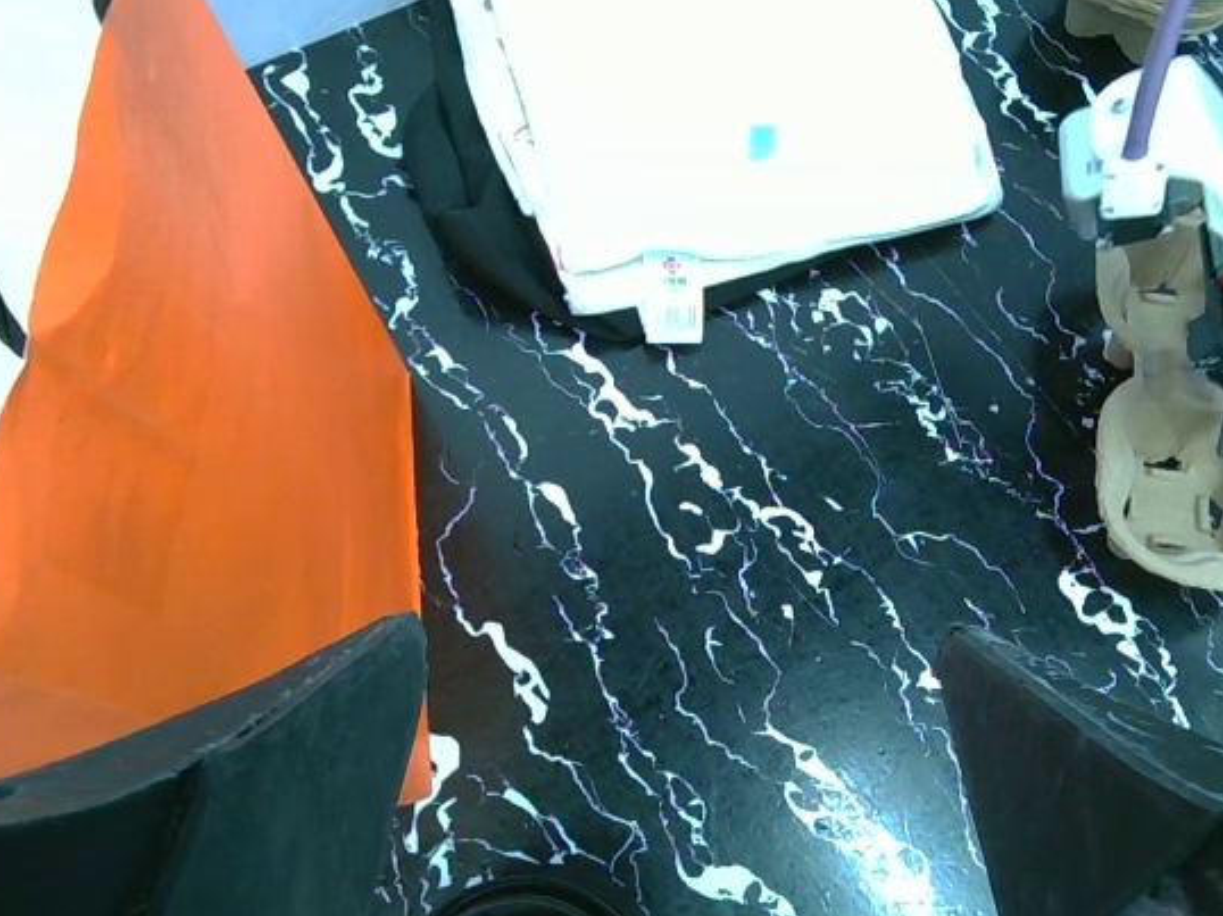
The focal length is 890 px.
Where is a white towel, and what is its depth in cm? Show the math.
Position in the image: (749, 126)
Edges: (496, 153), (949, 34)
Apparent span = √((949 - 496)² + (153 - 34)²) = 468 px
Actual span ≈ 25.9 cm
Depth = focal length · actual span / apparent span = 890 · 25.9 / 468 = 49.3 cm
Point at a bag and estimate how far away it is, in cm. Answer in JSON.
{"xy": [198, 517], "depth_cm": 19.9}
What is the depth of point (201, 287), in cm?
20.9
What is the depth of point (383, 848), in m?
0.13
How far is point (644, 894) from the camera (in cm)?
36.9
